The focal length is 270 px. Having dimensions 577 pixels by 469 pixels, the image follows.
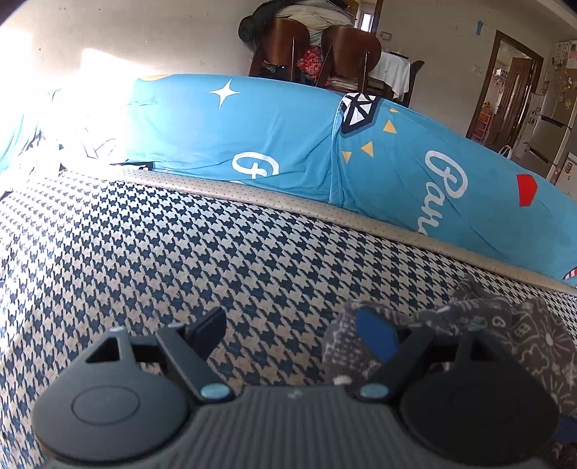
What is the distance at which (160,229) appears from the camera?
1.062ft

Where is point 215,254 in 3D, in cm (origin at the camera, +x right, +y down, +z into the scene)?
(-9.3, 0.6, 30.9)

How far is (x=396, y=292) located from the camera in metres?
0.30

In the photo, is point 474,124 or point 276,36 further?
point 474,124

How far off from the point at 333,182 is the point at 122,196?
0.34 metres

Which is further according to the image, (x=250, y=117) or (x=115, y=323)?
(x=250, y=117)

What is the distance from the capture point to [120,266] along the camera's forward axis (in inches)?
10.75

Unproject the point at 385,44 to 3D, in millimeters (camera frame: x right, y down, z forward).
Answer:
(1314, -2967, 2885)

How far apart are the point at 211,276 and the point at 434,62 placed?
4155mm

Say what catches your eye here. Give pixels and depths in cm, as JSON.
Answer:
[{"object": "houndstooth cover", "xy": [180, 245], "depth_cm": 31.0}]

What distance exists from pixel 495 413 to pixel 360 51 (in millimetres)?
1679

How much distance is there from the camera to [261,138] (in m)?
0.38

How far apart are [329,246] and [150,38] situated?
1.24 m

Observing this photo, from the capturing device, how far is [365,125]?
0.35 metres

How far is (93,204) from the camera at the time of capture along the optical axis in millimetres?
340

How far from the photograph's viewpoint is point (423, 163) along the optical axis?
1.151 feet

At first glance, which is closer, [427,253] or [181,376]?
[181,376]

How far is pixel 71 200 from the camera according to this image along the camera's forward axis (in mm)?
336
